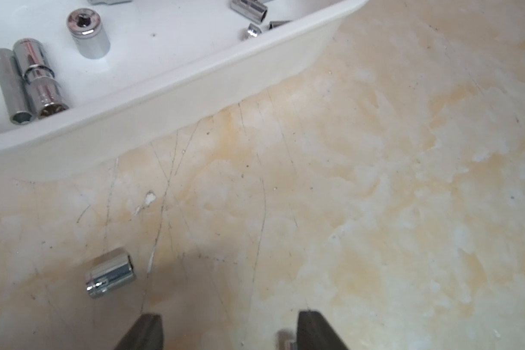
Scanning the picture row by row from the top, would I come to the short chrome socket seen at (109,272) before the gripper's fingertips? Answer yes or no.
Yes
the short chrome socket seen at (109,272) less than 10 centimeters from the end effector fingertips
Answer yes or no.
Yes
